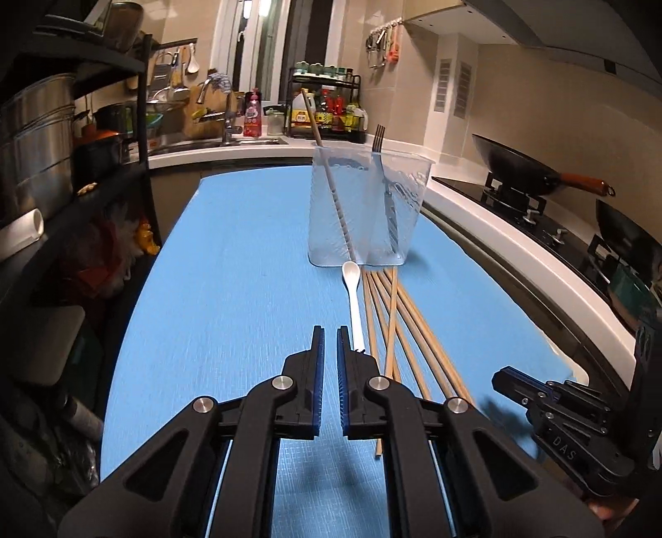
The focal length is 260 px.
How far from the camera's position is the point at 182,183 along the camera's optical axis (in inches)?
31.75

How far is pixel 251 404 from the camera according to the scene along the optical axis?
2.65 inches

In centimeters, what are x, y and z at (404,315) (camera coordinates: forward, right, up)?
(26.8, 7.9, -5.0)

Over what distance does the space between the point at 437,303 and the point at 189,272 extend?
317 mm

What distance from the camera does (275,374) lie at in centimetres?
19.8

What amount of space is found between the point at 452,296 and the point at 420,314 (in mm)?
72

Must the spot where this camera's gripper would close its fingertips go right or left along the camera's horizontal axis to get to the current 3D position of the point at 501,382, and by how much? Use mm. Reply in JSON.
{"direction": "right", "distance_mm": 134}

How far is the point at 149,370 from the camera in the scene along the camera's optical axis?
171 millimetres

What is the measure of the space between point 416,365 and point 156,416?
229mm

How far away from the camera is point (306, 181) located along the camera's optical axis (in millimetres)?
651

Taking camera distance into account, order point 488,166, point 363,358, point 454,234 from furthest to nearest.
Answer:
point 488,166, point 454,234, point 363,358

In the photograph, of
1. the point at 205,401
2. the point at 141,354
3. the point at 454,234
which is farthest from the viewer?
the point at 454,234

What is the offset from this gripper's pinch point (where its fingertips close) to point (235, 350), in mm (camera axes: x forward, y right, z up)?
(80, -87, -39)

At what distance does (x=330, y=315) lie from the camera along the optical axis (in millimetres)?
264

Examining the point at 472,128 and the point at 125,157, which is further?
the point at 472,128

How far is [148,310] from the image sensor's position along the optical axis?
0.750 ft

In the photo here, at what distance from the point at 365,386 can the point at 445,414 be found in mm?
27

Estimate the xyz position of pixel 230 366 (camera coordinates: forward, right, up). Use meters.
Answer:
(0.196, -0.087, -0.083)

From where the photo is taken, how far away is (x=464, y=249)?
512mm

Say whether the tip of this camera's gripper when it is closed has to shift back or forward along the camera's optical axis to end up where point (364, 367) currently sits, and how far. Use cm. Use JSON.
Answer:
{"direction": "back", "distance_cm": 4.3}

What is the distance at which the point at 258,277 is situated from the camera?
0.30m

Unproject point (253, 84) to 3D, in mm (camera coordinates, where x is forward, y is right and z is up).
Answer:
(1181, -472, 1113)

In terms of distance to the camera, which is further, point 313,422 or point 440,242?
point 440,242

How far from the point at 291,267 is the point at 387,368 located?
0.593 ft

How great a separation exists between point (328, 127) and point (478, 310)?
127.7 centimetres

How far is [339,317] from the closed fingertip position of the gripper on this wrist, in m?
0.13

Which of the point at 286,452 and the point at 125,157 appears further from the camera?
the point at 125,157
